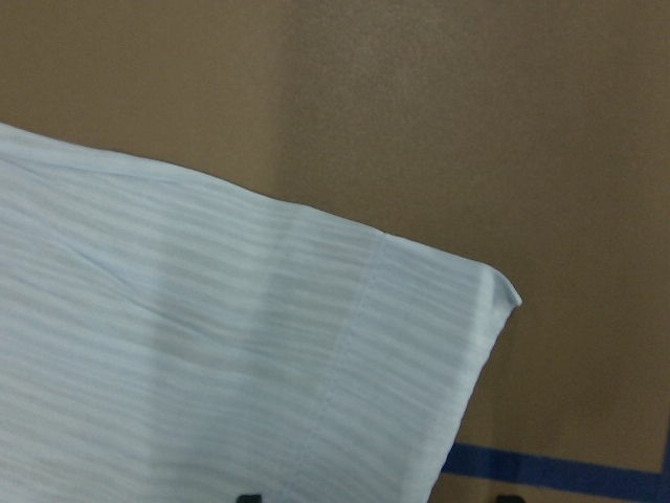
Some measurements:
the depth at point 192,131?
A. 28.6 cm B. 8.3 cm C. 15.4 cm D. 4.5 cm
C
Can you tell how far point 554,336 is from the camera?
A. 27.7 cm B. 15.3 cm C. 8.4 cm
B
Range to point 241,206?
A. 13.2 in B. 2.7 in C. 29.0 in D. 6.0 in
D
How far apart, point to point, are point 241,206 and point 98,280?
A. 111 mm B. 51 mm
B
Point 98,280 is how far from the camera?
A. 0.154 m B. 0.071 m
A
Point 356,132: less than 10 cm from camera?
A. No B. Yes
A
